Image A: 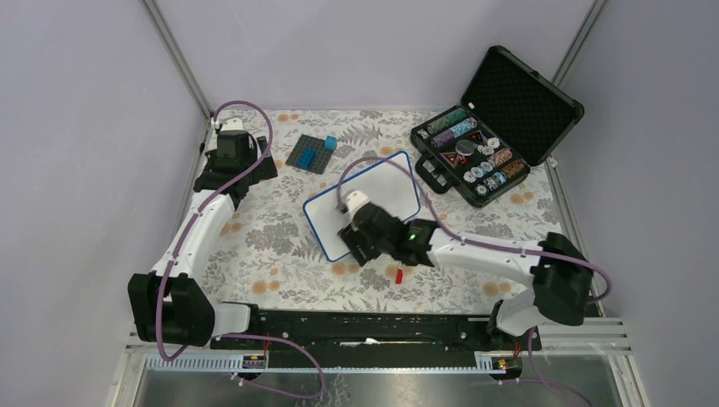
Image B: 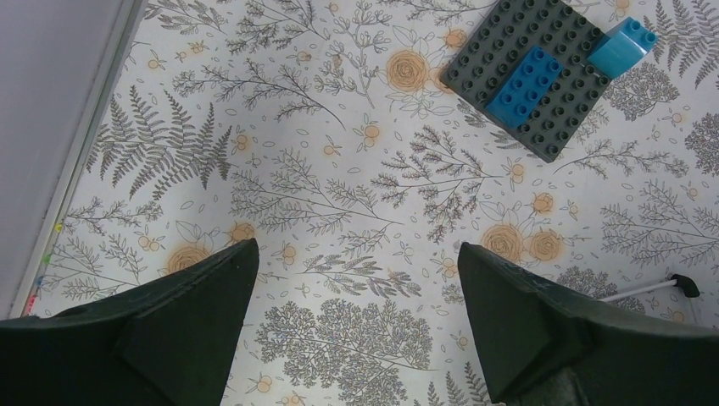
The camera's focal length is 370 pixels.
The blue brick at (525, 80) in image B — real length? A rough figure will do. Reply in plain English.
Best guess, 0.07 m.

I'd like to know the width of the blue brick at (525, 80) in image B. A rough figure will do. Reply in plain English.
Maybe 0.03 m.

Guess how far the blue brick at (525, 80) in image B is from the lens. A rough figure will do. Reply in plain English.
The depth is 0.31 m.

